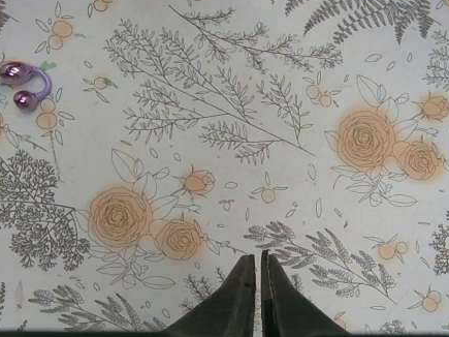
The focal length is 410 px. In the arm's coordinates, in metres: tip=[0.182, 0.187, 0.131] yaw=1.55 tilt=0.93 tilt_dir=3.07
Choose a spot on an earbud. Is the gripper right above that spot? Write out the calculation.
Earbud: pixel (14, 72)
Where the gripper would land: (246, 252)
Offset right in the image ≈ -0.143 m
Offset up in the image ≈ 0.111 m
Image right, in the arm's axes = (cos(yaw), sin(yaw)) = (cos(1.55), sin(1.55)) = (0.021, 1.000)
Image up, in the arm's axes = (-sin(yaw), cos(yaw)) = (-1.000, 0.021)
Move = offset right × image right + offset up × image up = -0.143 × (0.021, 1.000) + 0.111 × (-1.000, 0.021) = (-0.114, -0.141) m
Target = tip + move = (0.182, 0.187) + (-0.114, -0.141) = (0.068, 0.046) m
Length of the move = √((-0.114)² + (-0.141)²) = 0.181 m
Lined up (within 0.02 m)? 0.181 ≥ 0.02, so no
